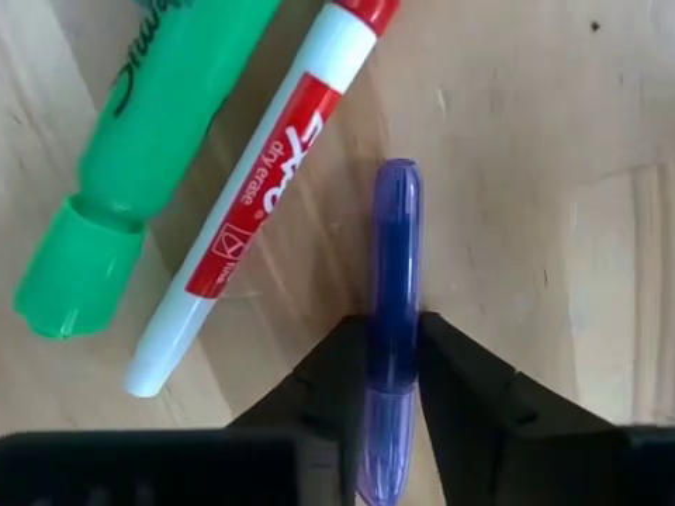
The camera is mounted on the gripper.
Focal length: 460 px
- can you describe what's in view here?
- a black gripper is reaching in from the bottom of the view, with a see-through purple pen or marker between its fingers. to the left are a red and white expo dry erase marker and a chunky green sharpie. they're all on a light wooden surface with a few marks on it.
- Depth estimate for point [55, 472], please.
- Approx. 36 mm.
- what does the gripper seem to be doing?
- grabbing a purple pen or marker
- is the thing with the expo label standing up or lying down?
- it's lying down on the wooden surface.
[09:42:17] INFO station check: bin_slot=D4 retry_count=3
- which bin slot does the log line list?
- bin slot D4
